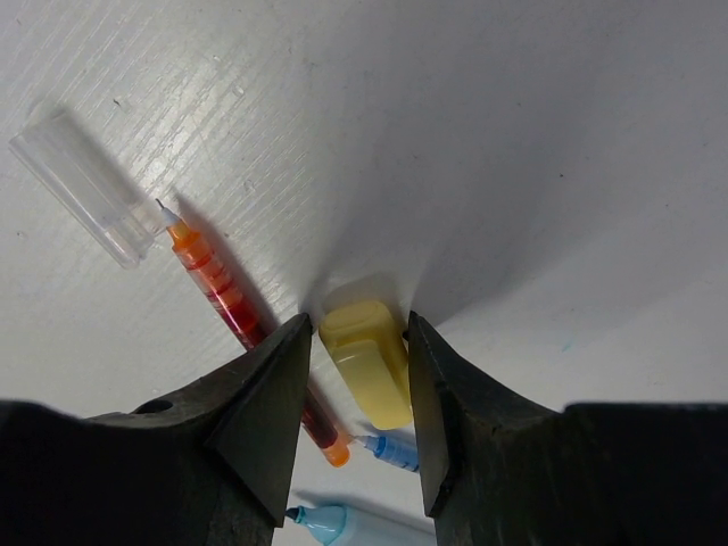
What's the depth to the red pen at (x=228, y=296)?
5.4 in

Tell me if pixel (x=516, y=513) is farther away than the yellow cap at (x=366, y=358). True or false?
False

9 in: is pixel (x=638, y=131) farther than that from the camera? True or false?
False

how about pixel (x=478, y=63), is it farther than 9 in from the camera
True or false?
False

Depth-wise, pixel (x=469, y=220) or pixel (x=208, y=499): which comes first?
Pixel (x=208, y=499)

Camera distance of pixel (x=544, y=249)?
5.3 in

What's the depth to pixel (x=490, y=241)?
5.2 in

